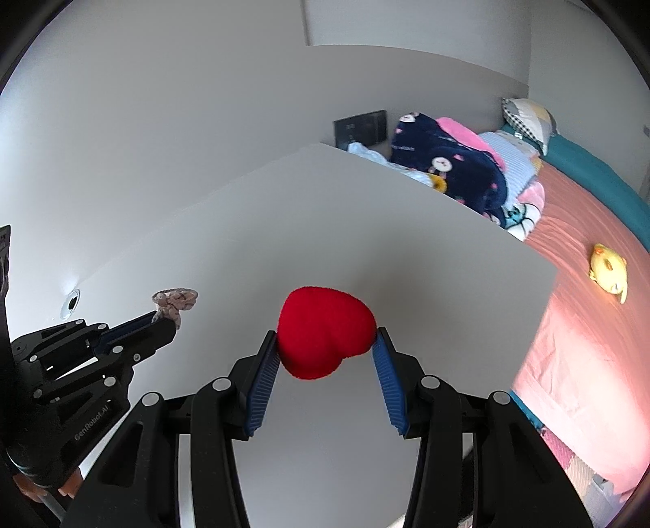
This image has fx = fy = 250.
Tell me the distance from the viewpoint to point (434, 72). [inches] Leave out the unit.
21.0
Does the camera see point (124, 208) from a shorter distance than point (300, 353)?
No.
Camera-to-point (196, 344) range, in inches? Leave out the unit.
8.1
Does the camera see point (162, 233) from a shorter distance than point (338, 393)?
No.
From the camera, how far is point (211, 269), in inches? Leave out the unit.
10.5
